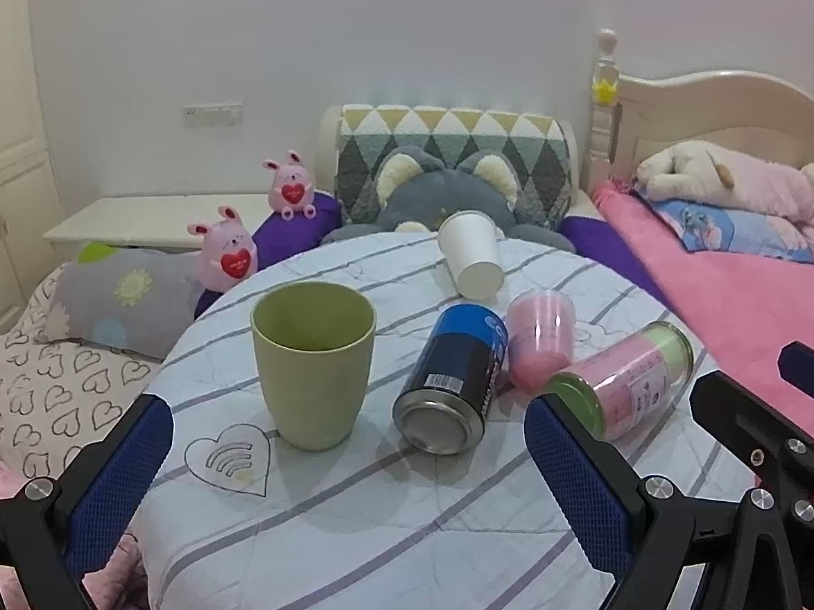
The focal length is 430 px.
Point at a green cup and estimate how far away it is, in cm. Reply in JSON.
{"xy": [313, 362], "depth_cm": 23.5}
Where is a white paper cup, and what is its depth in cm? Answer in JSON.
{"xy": [471, 255], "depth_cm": 43.3}
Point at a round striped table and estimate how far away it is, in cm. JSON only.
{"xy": [390, 546], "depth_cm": 21.6}
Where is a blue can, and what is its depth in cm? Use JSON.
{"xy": [451, 381], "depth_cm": 26.2}
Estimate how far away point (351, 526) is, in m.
0.230
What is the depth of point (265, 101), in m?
1.327
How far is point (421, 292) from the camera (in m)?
0.462
